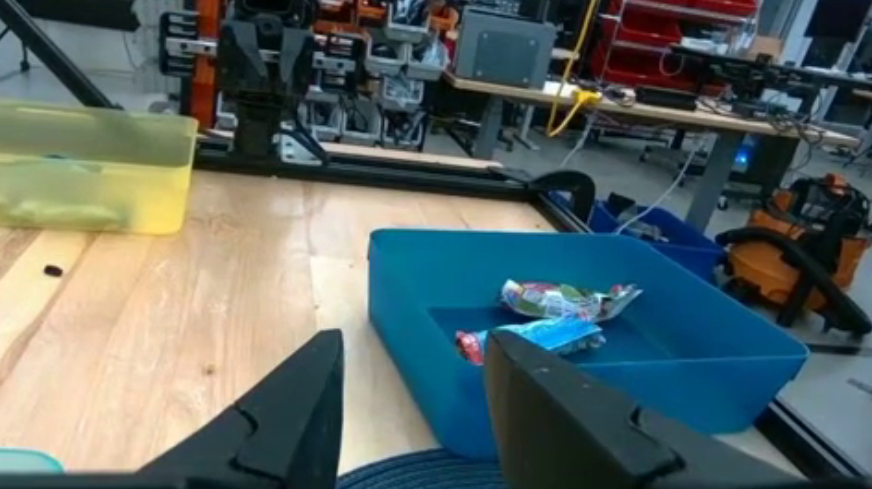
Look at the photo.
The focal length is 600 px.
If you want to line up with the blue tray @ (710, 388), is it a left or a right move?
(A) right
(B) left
(A)
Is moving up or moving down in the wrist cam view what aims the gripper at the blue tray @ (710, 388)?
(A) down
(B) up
(A)
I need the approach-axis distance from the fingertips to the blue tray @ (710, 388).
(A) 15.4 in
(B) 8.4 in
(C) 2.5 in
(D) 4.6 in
(B)
